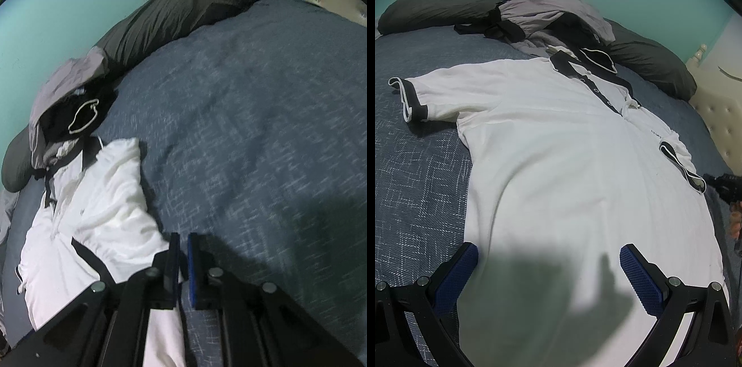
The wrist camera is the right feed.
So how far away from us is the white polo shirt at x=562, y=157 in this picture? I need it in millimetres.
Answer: about 169 millimetres
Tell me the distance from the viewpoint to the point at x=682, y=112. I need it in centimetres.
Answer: about 70.7 centimetres
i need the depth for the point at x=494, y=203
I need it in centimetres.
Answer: about 12.1 centimetres
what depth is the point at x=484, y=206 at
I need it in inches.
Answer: about 4.6 inches
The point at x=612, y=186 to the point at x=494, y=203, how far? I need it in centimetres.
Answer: about 11.9 centimetres
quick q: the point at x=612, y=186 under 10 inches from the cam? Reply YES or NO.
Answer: YES
